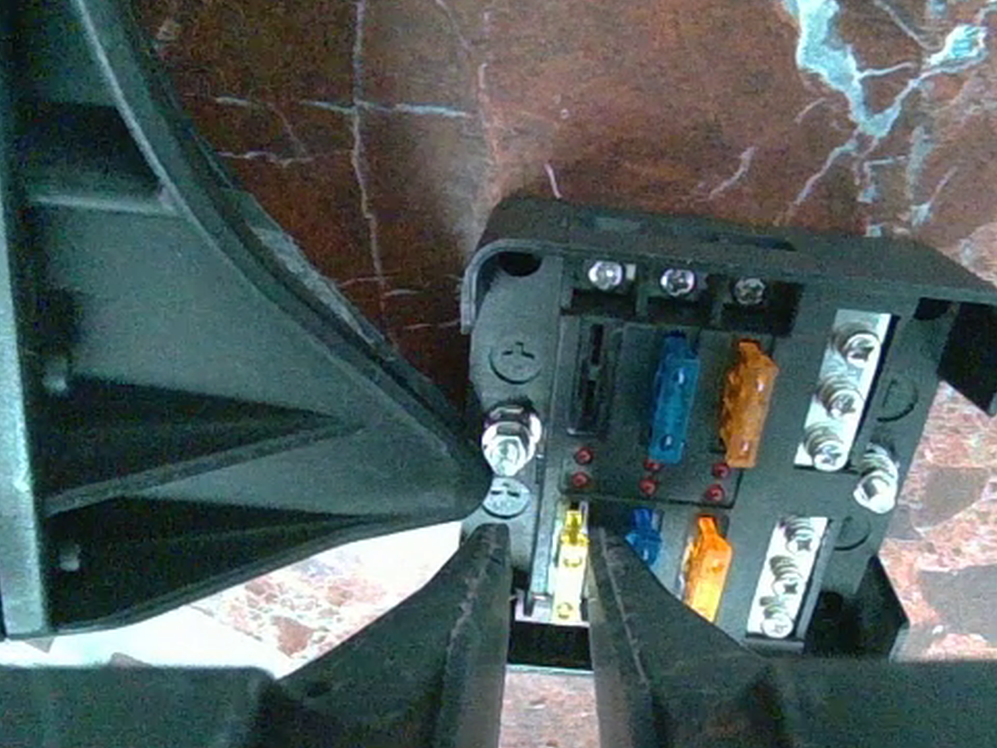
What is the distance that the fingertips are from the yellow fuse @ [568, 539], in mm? 9 millimeters
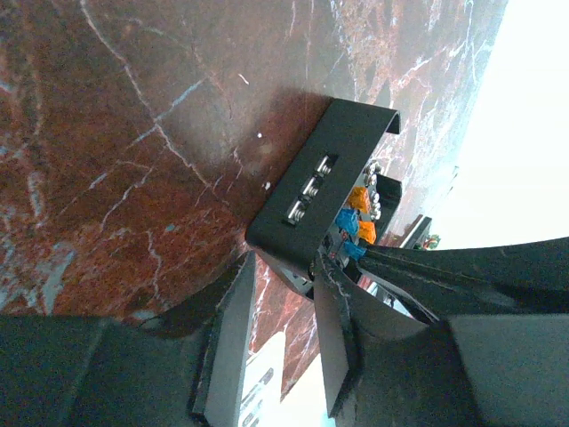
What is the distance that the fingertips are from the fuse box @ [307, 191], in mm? 32 millimeters
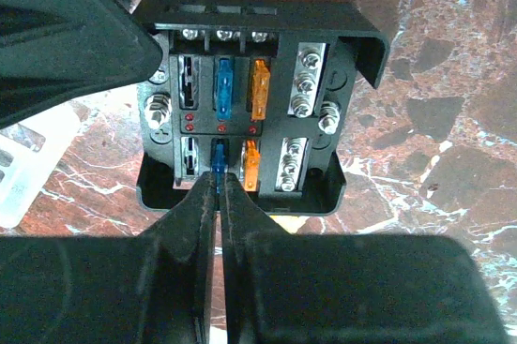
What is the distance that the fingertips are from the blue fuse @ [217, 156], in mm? 9 millimeters
